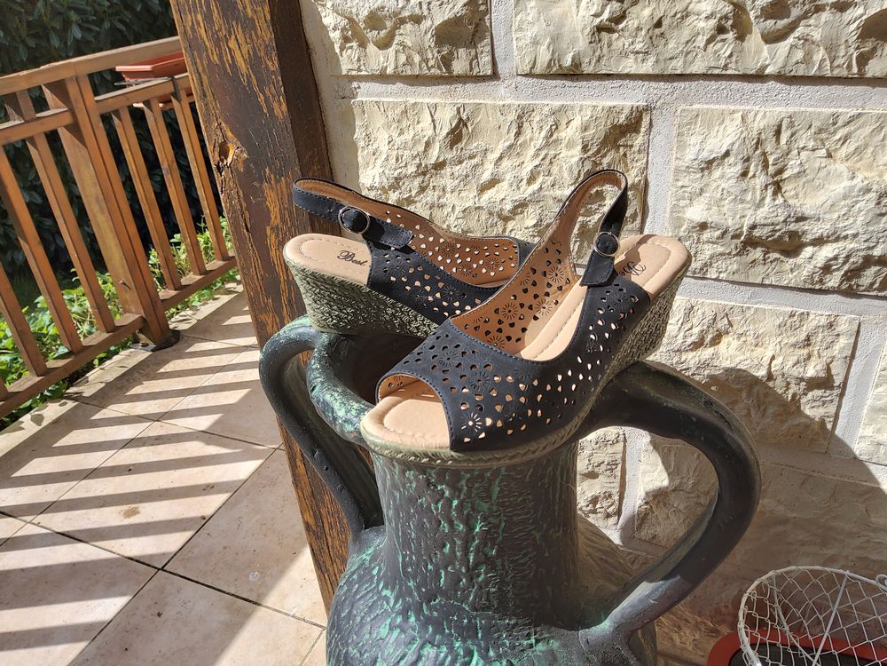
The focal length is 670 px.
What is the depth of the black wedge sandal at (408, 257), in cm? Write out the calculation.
Endpoints: (291, 189), (524, 261)
Actual size ≈ 16.9 cm
Apparent size = √((524 − 291)² + (261 − 189)²) = 244 px
Distance from the camera = focal length × actual size / apparent size = 670 × 16.9 / 244 = 46.4 cm
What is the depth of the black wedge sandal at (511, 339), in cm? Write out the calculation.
Endpoints: (366, 433), (625, 177)
Actual size ≈ 20.4 cm
Apparent size = √((625 − 366)² + (433 − 177)²) = 364 px
Distance from the camera = focal length × actual size / apparent size = 670 × 20.4 / 364 = 37.5 cm
